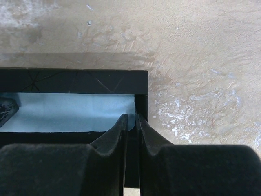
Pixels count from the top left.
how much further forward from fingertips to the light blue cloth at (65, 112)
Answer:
approximately 0.5 centimetres
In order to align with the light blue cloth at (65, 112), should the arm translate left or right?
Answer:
left
